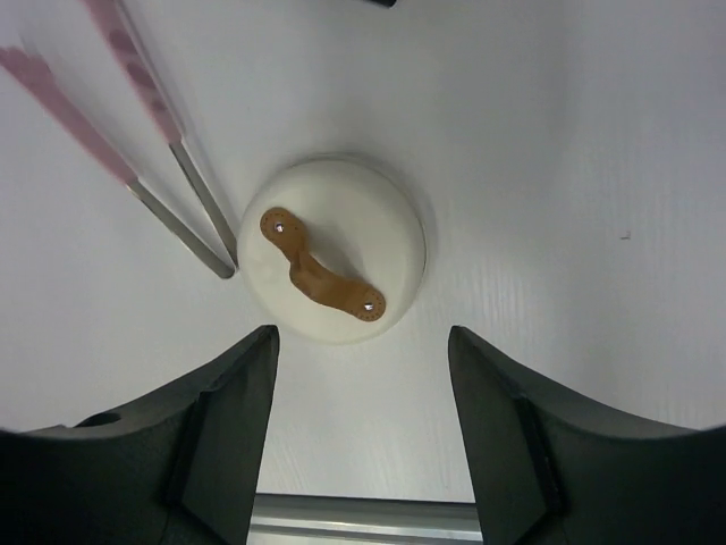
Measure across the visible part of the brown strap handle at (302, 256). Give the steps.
Actual span ≈ 8.1 cm
Endpoints: (260, 219), (372, 320)
Span in pixels = sqrt((372 - 260)^2 + (320 - 219)^2) = 151 px
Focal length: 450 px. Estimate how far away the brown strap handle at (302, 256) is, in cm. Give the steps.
Distance = focal length * actual span / span in pixels = 450 * 8.1 / 151 = 24.1 cm
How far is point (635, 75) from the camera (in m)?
0.197
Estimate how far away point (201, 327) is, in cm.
31.0
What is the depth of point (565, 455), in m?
0.063
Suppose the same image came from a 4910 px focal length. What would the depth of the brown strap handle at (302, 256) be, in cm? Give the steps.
Distance = focal length * actual span / span in pixels = 4910 * 8.1 / 151 = 263.4 cm
